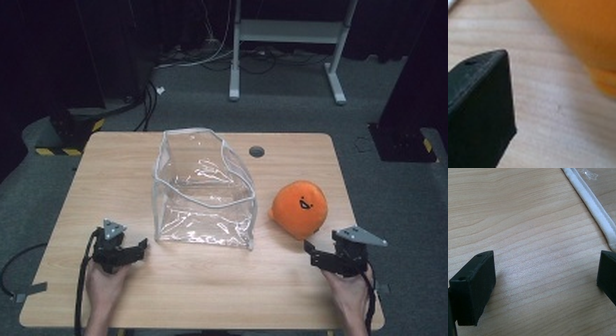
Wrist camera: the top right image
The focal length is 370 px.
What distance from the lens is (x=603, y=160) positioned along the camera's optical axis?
15.6cm

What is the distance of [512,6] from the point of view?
0.224 m

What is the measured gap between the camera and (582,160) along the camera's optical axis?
15.9cm

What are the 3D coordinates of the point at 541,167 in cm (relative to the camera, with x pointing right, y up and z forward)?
(0.5, -3.5, 16.4)

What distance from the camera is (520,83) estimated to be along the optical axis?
191 millimetres

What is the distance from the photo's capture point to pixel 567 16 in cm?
13.0

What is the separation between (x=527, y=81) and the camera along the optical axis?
19.0 cm

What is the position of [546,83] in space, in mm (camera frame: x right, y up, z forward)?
(8, 1, 187)

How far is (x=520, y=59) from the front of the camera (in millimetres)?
199

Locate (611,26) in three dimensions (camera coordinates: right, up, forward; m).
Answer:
(0.026, 0.019, 0.120)

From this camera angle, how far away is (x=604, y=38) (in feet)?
0.412

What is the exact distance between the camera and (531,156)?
0.550ft
